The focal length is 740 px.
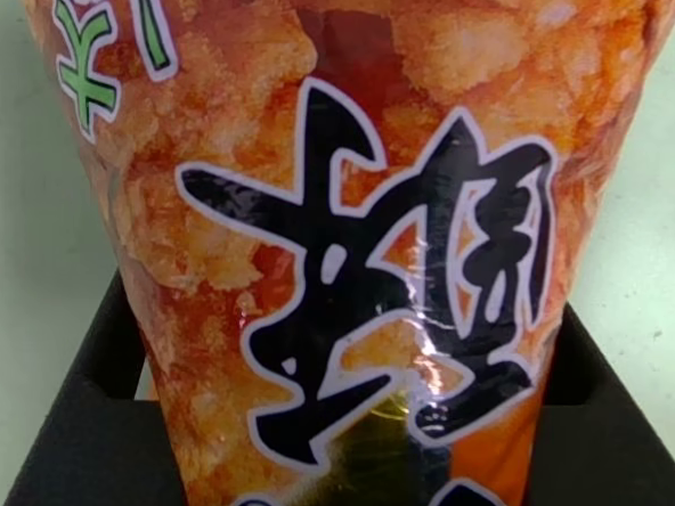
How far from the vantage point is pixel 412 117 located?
2.12 inches

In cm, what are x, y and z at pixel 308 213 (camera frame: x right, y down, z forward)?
(-0.2, -0.3, 5.5)

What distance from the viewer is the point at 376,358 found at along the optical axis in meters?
0.058

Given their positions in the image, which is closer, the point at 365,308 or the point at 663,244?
the point at 365,308

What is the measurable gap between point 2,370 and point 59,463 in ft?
0.238

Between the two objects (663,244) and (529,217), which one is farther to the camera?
(663,244)

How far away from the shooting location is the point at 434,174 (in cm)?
5.5

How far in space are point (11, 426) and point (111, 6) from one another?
0.105 meters

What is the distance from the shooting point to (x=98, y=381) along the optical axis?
0.257 feet

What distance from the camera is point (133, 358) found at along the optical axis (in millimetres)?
85

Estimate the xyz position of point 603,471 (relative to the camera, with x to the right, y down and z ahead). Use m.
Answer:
(0.024, 0.020, 0.073)

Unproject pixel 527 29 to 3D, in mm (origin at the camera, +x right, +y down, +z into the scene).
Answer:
(13, -16, 54)

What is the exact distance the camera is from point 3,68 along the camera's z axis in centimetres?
11.5

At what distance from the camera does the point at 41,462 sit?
0.068m

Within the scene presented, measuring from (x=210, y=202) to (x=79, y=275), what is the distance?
0.081m

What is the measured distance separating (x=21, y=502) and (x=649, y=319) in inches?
4.53

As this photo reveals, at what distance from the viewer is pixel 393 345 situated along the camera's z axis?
0.058 metres

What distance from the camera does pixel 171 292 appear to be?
0.059m

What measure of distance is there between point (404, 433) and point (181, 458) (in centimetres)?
2.0

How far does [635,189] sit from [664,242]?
0.037ft
